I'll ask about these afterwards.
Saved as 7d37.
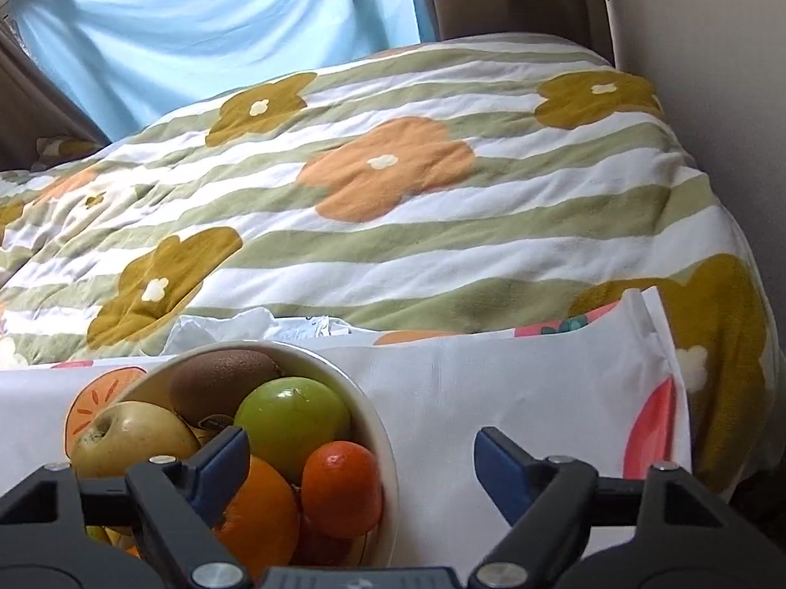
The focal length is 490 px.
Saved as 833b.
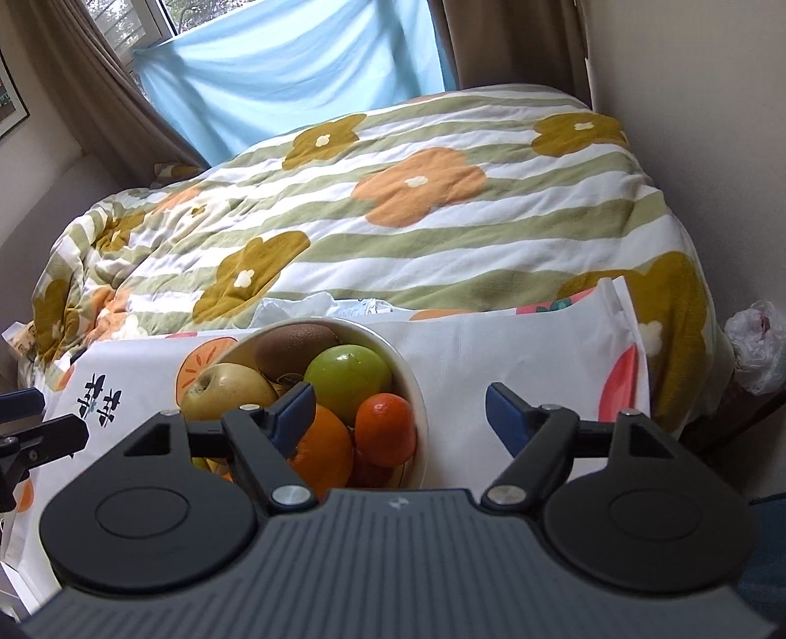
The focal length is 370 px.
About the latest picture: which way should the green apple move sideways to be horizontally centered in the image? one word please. right
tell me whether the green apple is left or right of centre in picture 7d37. left
